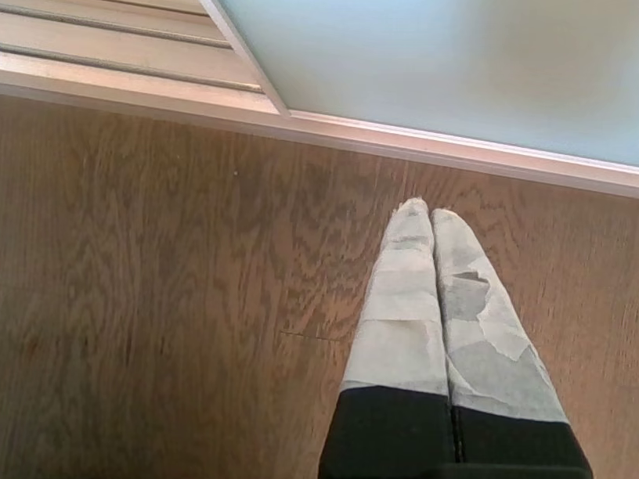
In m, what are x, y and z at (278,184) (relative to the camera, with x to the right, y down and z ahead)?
(-0.046, -0.066, 0.623)

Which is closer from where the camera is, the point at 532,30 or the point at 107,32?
the point at 532,30

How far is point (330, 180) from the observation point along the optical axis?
2.022ft

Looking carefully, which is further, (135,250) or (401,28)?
(135,250)

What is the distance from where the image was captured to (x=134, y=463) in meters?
0.629

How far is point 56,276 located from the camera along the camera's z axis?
650mm

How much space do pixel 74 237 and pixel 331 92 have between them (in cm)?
38.6

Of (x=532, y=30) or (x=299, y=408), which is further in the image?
(x=299, y=408)

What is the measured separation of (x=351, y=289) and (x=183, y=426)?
10.22 inches

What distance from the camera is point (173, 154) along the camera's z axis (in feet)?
2.098

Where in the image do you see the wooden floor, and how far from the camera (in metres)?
[113,279], 0.642 metres

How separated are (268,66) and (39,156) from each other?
385mm

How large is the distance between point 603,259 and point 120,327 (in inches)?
23.25

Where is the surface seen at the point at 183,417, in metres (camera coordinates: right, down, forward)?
(-0.159, 0.214, 0.625)

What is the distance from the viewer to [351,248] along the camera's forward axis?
0.610 metres

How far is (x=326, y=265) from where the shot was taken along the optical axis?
0.613 meters

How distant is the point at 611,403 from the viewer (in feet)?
1.874

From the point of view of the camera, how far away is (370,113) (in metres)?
0.490
